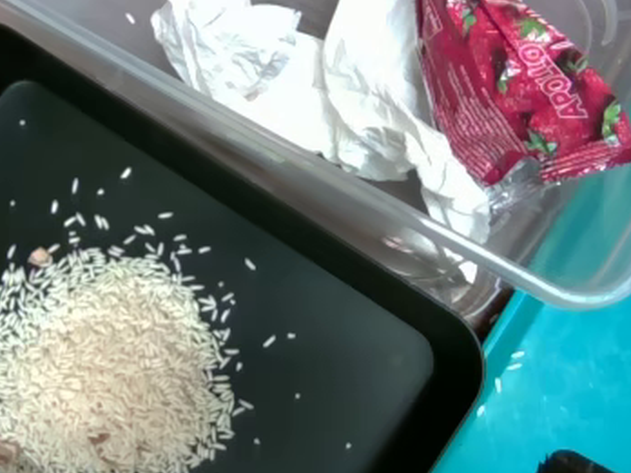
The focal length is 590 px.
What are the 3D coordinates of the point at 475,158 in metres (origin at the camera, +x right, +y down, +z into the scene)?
(0.058, -0.028, 0.223)

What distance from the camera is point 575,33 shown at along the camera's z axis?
0.938 ft

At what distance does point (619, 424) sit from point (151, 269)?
218 mm

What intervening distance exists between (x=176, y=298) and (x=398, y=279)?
0.102m

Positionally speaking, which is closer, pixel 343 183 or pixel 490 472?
pixel 343 183

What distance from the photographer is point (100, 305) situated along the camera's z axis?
267 mm

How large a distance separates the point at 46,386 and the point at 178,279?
8.0 cm

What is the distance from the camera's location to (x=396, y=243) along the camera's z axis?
0.880ft

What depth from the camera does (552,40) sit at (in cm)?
22.0

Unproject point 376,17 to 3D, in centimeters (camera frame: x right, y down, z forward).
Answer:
(2.4, -8.9, 24.7)

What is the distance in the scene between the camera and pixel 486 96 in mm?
225

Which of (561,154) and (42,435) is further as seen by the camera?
(42,435)

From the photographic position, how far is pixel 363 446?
260 mm

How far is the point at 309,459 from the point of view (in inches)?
10.18

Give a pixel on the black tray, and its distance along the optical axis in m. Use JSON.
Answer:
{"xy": [374, 365], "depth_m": 0.265}

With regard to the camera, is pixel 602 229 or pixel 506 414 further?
pixel 506 414

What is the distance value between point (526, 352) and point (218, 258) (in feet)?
0.471

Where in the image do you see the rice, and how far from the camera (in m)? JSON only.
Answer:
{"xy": [84, 374], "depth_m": 0.261}

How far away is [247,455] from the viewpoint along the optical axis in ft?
0.847
